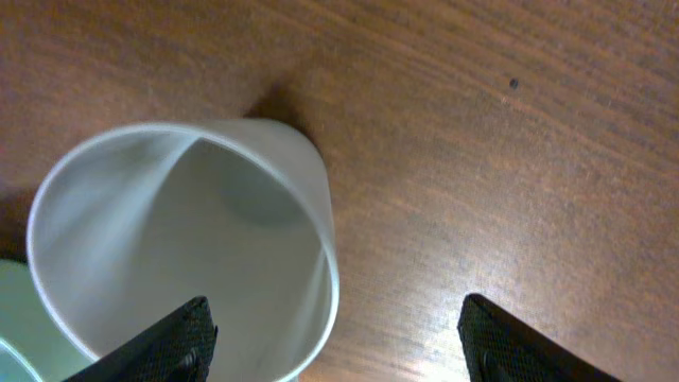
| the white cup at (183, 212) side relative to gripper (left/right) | left |
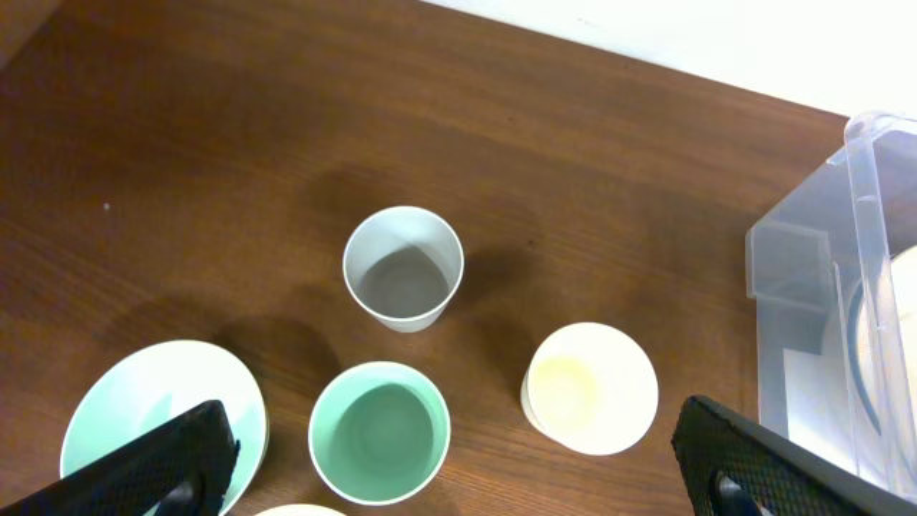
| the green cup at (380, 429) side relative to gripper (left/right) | left |
